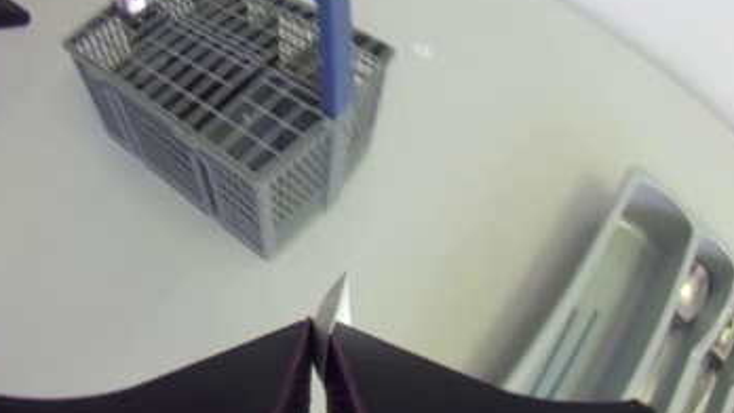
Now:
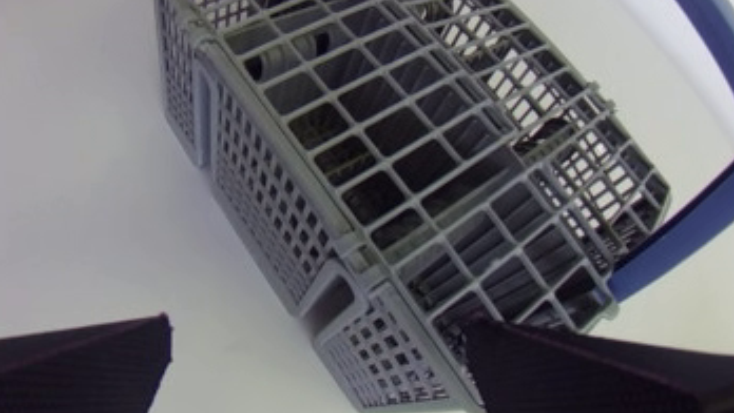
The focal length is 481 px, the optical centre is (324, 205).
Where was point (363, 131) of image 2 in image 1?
[176, 85]
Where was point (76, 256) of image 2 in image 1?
[75, 229]
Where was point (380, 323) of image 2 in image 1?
[216, 172]
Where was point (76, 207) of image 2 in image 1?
[68, 204]
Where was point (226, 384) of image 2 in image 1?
[178, 266]
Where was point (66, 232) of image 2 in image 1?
[66, 219]
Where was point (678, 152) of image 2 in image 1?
[500, 25]
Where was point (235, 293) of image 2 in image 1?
[171, 215]
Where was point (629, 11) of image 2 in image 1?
out of view
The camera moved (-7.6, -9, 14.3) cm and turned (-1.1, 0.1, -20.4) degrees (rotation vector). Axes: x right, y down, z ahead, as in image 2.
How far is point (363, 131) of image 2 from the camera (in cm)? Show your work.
Same point in image 1: (176, 85)
Lens distortion: too large to triangulate
Depth by eye: about 15.3 cm
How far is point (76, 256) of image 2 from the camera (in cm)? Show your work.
Same point in image 1: (75, 229)
Lens distortion: too large to triangulate
Depth by eye: about 23.1 cm
